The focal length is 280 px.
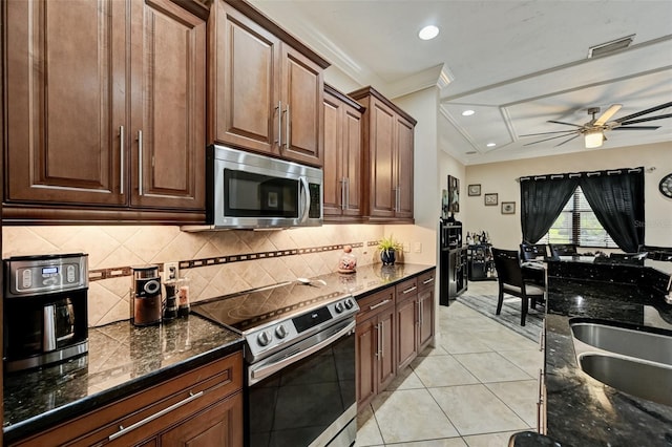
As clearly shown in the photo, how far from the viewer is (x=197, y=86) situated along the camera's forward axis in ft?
4.50

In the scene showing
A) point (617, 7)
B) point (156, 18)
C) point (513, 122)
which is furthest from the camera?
point (513, 122)

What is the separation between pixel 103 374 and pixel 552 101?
5.15m

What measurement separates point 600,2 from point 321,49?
2.16 metres

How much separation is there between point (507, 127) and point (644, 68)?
1865mm

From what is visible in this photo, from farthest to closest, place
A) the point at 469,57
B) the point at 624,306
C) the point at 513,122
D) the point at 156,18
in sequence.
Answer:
1. the point at 513,122
2. the point at 469,57
3. the point at 624,306
4. the point at 156,18

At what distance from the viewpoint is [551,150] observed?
610 cm

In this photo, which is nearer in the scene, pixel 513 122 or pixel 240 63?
pixel 240 63

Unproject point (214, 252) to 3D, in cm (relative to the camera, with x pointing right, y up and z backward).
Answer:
(-77, -18, -178)

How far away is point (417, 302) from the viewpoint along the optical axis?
2703 millimetres

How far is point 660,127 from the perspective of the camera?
4445 mm

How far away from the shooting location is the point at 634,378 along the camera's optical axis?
40.0 inches

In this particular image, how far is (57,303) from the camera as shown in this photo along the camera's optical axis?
98 centimetres

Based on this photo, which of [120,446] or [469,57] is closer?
[120,446]

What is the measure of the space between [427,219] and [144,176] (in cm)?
272

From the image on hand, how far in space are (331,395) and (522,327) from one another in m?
3.37

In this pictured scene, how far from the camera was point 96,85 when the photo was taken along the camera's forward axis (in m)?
1.06

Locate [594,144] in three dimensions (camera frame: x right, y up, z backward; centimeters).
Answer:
(367, 112, -398)

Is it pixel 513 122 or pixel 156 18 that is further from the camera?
pixel 513 122

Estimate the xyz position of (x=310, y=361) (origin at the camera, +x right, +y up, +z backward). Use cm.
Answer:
(-14, -74, -150)

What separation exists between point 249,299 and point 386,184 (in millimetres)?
1688

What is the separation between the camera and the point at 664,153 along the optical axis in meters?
5.19

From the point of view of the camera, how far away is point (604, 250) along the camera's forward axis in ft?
18.5
